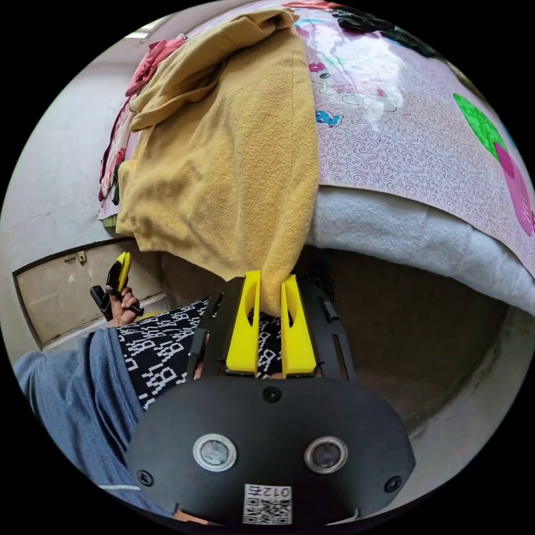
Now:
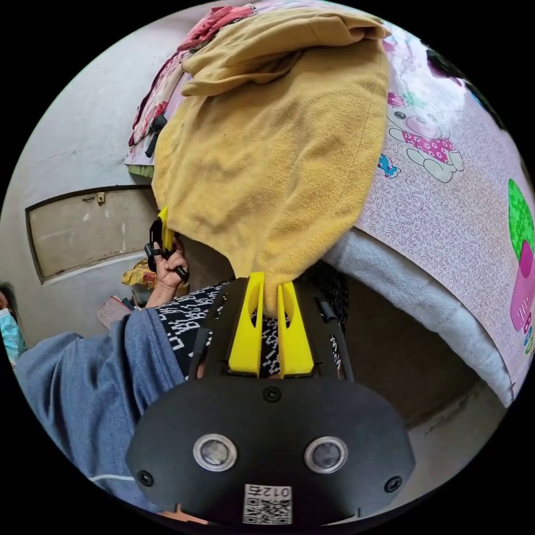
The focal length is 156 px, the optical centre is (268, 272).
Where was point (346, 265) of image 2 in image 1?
[325, 233]
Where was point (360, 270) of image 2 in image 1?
[343, 233]
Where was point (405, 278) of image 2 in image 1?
[400, 220]
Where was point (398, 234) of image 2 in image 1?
[368, 173]
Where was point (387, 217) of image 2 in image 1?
[348, 162]
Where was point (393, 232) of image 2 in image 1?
[361, 173]
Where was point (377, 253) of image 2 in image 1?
[354, 204]
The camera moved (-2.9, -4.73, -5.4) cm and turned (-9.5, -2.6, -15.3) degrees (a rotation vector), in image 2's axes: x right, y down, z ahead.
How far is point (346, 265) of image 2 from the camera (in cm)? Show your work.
In image 1: (325, 233)
Lens distortion: too large to triangulate
Depth by eye ≈ 23.4 cm
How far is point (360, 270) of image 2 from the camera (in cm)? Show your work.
In image 1: (343, 233)
Lens distortion: too large to triangulate
Depth by eye ≈ 22.3 cm
